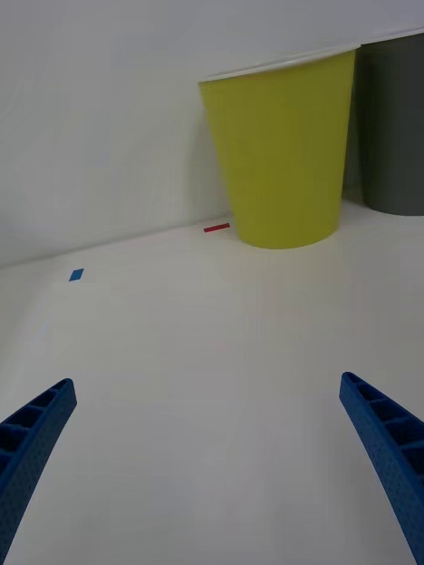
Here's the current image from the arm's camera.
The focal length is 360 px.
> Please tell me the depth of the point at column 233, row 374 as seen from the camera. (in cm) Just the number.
33
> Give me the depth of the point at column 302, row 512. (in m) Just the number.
0.21
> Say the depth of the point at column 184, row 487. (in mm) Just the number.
238
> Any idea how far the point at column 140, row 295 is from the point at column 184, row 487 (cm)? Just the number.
29
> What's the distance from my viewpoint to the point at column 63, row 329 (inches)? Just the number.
18
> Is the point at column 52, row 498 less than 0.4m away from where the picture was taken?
Yes.
